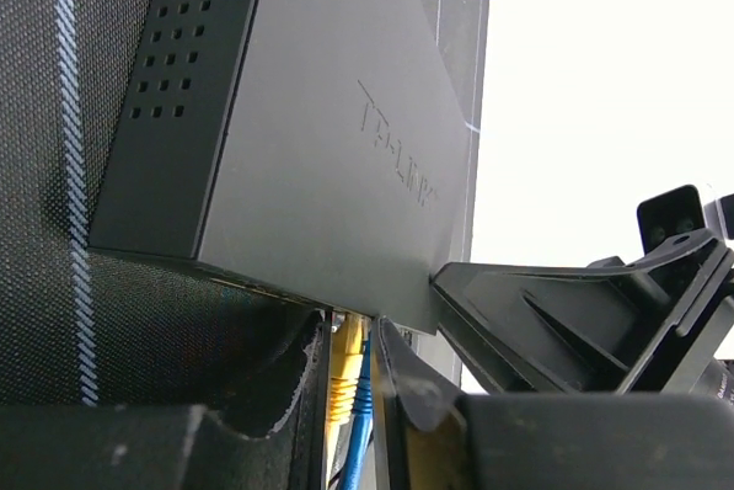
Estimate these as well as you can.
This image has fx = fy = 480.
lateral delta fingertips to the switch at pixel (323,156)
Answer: 0.005 m to the left
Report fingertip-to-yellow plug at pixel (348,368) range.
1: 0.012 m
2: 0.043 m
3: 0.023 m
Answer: 1
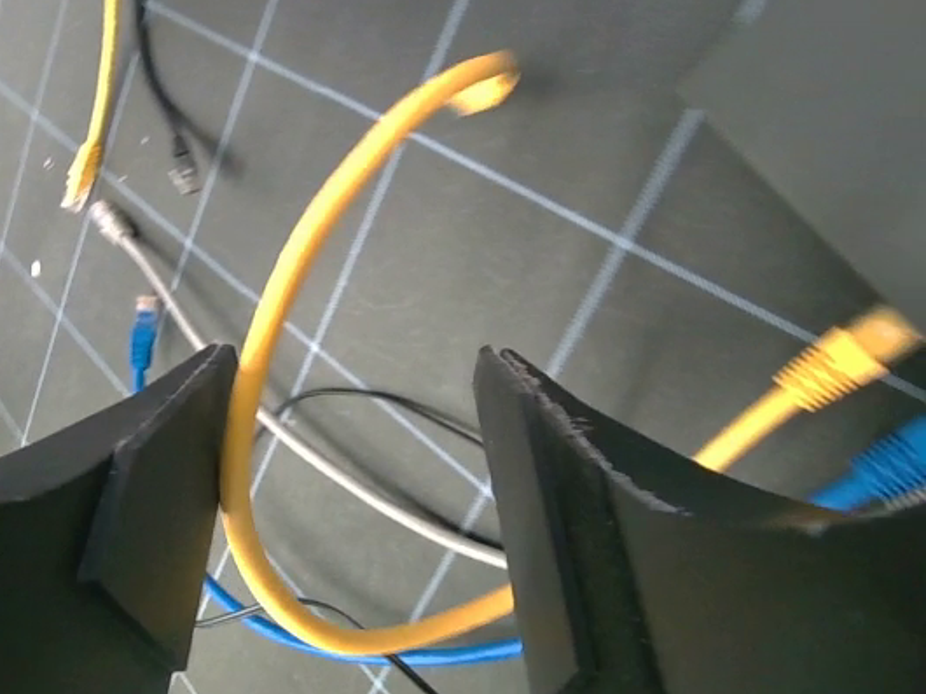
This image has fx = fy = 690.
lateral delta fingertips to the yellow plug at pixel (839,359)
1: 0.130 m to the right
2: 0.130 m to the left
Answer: 1
